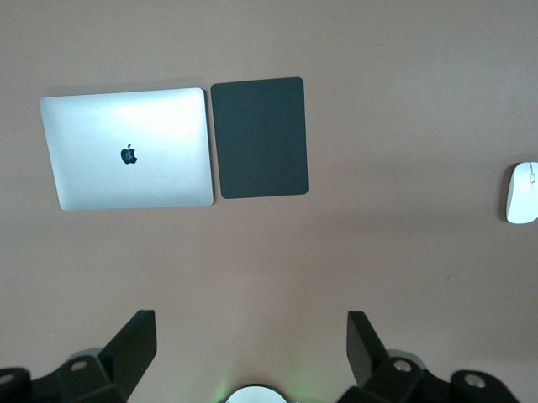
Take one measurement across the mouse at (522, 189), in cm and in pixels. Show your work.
Actual size ≈ 11.0 cm
Edges: (522, 163), (522, 223)
Size in the image = 223 - 163 = 60 px
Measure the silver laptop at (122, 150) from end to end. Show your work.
Actual size ≈ 30.2 cm
Edges: (51, 155), (208, 146)
Size in the image = √((208 - 51)² + (155 - 146)²) = 157 px
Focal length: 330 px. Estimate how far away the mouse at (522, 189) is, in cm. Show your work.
Depth = focal length × actual size / size in the image = 330 × 11.0 / 60 = 60.5 cm
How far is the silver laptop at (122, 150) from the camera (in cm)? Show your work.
Depth = focal length × actual size / size in the image = 330 × 30.2 / 157 = 63.5 cm
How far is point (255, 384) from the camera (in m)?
0.71
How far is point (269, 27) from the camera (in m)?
0.55
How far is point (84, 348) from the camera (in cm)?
71.2
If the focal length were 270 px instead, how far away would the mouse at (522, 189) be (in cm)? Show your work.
Depth = focal length × actual size / size in the image = 270 × 11.0 / 60 = 49.5 cm
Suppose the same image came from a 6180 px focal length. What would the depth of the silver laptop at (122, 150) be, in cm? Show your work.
Depth = focal length × actual size / size in the image = 6180 × 30.2 / 157 = 1188.8 cm
